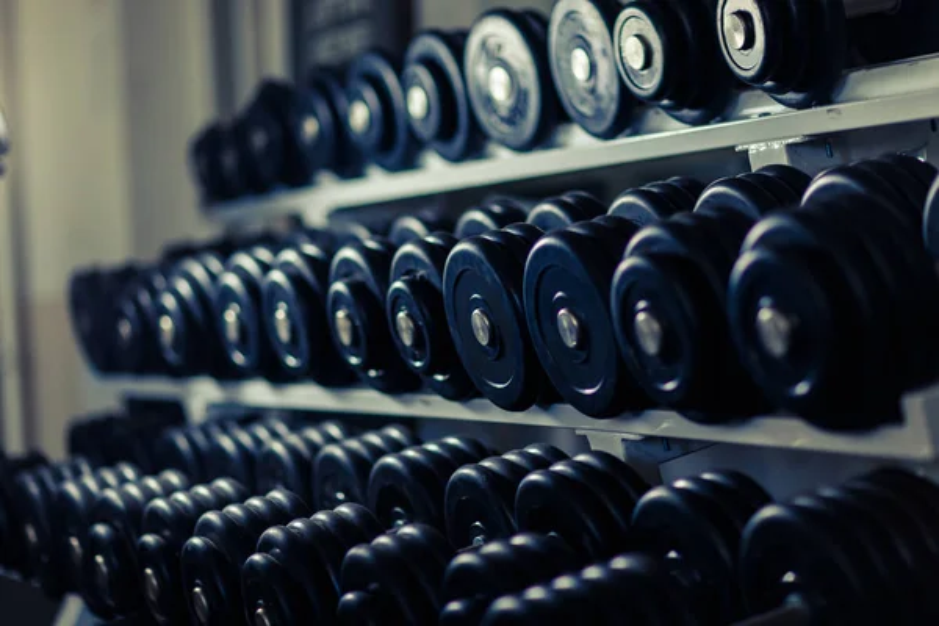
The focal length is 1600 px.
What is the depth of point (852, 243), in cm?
150.6
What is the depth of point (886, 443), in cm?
155.0
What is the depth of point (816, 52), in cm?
179.6
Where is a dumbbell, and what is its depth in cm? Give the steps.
Location: (695, 295)
Opposite edges: (664, 404), (730, 179)
Span in the image = sqrt((730 - 664)^2 + (404 - 179)^2) = 234 px
True span ≈ 24.0 cm
Distance = focal length * true span / span in the image = 1600 * 24.0 / 234 = 164.1 cm
